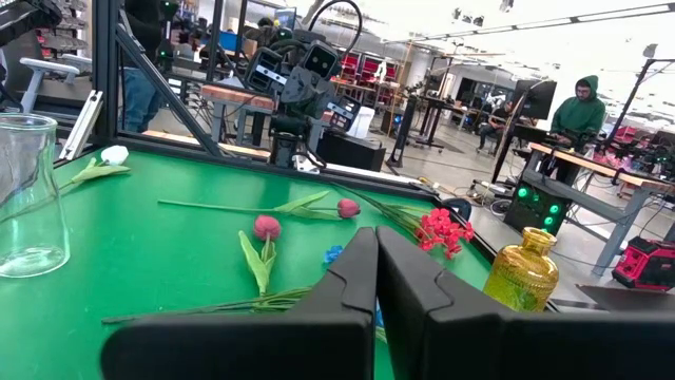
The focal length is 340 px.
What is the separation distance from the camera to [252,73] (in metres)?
0.521

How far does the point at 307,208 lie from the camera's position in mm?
610

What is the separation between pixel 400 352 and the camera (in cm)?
7.8

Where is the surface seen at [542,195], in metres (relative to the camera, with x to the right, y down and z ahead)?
(1.902, 0.087, 3.120)

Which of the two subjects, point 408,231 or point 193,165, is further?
point 193,165

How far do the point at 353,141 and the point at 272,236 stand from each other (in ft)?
7.667

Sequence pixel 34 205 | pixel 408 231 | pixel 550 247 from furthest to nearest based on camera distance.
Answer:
pixel 408 231 > pixel 550 247 > pixel 34 205

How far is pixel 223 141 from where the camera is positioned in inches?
80.82

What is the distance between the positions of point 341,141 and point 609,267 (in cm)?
241.9

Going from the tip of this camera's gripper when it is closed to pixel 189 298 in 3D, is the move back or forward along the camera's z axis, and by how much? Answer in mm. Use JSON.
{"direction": "forward", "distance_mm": 233}

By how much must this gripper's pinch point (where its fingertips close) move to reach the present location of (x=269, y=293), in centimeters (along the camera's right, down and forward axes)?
(-8.4, 10.0, 26.7)

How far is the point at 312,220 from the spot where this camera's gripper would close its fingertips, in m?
0.476

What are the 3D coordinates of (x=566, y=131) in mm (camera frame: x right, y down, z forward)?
(2233, -531, 3271)

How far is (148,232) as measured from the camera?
17.05 inches

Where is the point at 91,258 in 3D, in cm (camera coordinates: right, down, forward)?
(-26.5, 7.7, 36.4)

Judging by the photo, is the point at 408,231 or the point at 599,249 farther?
the point at 599,249

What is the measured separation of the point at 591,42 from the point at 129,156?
4884 mm

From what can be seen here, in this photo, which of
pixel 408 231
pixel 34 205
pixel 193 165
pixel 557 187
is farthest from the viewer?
pixel 557 187

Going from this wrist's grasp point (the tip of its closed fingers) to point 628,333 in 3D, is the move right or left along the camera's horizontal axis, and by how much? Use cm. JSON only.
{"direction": "right", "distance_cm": 1.9}

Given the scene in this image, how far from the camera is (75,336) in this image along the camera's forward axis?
274 millimetres

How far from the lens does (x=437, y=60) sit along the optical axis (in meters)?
4.798

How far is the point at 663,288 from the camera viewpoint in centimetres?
265.9

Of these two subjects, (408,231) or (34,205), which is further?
(408,231)

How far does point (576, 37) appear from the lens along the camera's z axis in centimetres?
394.2

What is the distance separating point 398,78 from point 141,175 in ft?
15.536

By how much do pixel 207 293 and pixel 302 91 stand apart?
320 mm

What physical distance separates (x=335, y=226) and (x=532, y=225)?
3.160 metres
